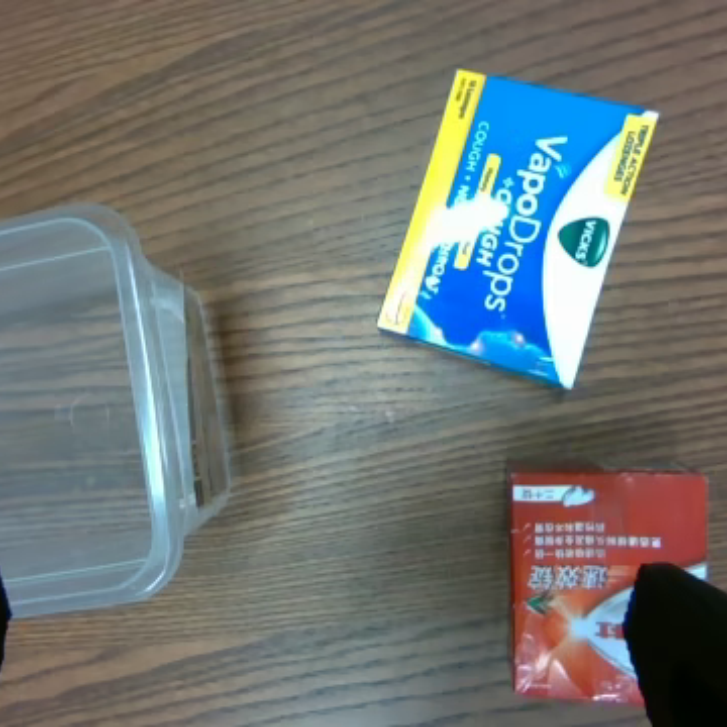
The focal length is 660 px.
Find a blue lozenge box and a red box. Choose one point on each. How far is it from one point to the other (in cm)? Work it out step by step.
Blue lozenge box: at (540, 148), depth ~ 26.0 cm
Red box: at (598, 522), depth ~ 24.9 cm
Offset in the image plane ~ 14.7 cm
Depth offset = 26.0 - 24.9 = 1.1 cm
Total distance = sqrt(offset in the image plane**2 + depth offset**2) = sqrt(14.7**2 + 1.1**2) = 14.7 cm
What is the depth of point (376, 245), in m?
0.301
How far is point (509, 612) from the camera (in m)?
0.282
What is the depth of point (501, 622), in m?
0.283
